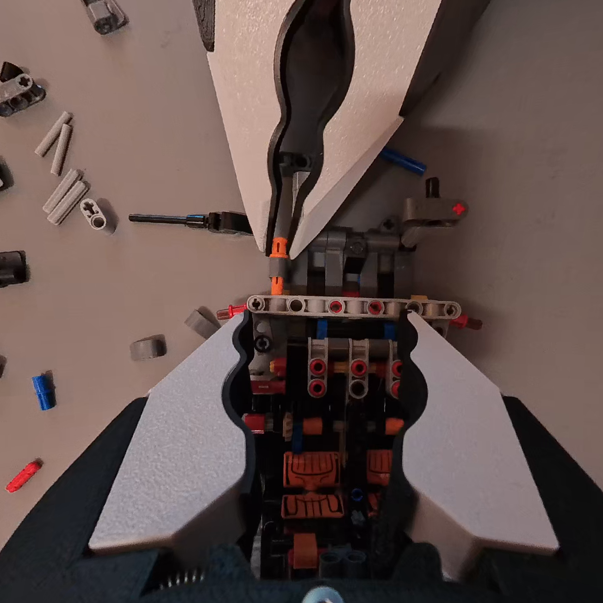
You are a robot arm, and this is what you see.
Q1. How far is the spot at (x=495, y=171) from where the picture was taken?
A1. 189 mm.

Q2. If I'm looking through this camera, how far away is the grey holed beam seen at (x=353, y=306)?
A2. 151 mm.

Q3. What depth would a depth sensor at the camera report for the black axle seen at (x=180, y=220)?
A3. 184 mm.

Q4. Is the half-built lego model seen at (x=333, y=389) nearer the camera than the spot at (x=67, y=406) is? Reply YES or NO.
A4. YES.

